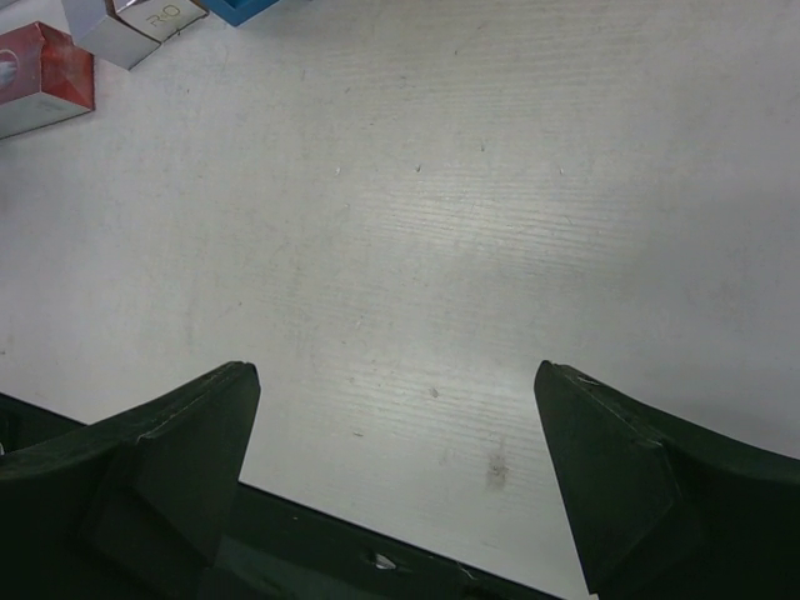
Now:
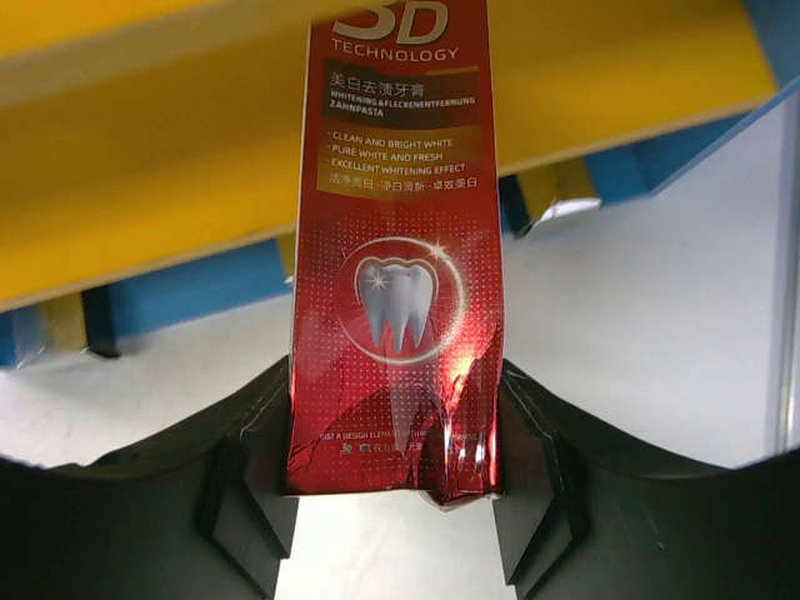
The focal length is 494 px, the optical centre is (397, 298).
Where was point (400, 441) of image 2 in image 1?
out of view
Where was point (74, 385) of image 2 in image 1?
[303, 22]
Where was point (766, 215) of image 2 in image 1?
out of view
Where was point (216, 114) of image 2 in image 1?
out of view
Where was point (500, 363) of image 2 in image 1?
on the gripper
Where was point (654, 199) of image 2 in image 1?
out of view
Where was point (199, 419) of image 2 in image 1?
on the gripper
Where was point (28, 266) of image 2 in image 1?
out of view
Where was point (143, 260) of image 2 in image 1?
out of view
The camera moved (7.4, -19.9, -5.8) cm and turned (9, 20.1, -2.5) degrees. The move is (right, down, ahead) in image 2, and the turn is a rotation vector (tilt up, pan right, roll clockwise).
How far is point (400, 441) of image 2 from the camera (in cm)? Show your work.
Match in image 1: out of view, so can't triangulate
Depth ≈ 11.8 cm
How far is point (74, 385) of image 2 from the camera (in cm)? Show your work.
Match in image 1: (303, 22)
Lens distortion: small
Corrected for the turn = (303, 22) rotated by (-9, -20.1, 2.5) degrees = (130, 81)
Shift in y = 81 − 385 = -304 px
Pixels from centre = 81 − 298 = -217 px
Depth = (focal length × move down − pixels from centre × move ahead) ÷ shift = (494 × (-19.9) − (-217) × (-5.8)) ÷ (-304) = (-9830.6 − 1258.6) ÷ (-304) = -11089.2 ÷ (-304) = 36.5 cm
